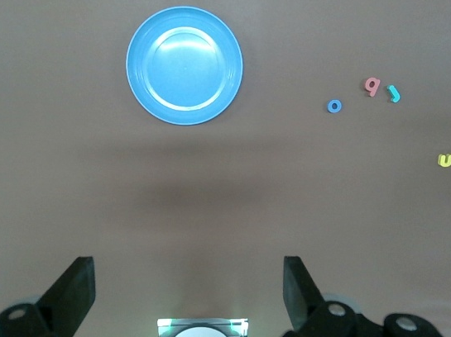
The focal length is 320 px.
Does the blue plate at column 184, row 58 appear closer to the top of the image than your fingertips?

yes

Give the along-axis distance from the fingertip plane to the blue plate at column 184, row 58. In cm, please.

41.0

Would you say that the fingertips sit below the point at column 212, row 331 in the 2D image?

no

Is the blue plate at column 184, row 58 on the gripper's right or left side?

left

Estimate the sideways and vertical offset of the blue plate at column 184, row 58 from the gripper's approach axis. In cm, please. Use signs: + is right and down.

-3.4, -17.3

